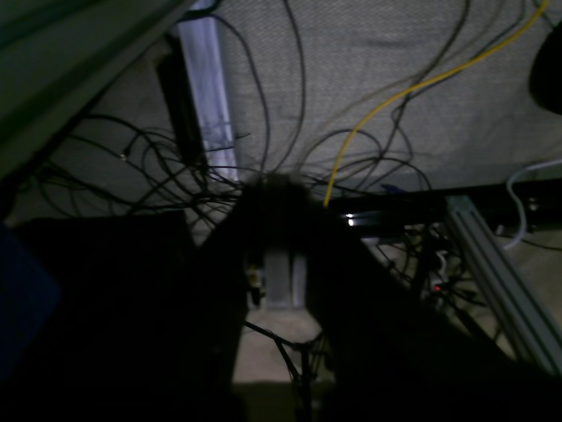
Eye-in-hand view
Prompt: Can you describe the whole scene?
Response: This is a dim view of a cluttered area with many tangled cables running over a grey surface and around metal bars. Dark, blurry shapes fill much of the lower part of the photo. A pale cable is also visible near the right edge.

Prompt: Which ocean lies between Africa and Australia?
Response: The Indian Ocean lies between Africa and Australia.

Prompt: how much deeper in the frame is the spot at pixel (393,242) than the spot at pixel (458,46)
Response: 9.0 inches

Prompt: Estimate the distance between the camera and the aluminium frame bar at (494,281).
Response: 22.2 inches

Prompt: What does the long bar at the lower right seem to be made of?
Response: It seems to be made of metal.

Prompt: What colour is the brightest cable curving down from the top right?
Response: Yellow

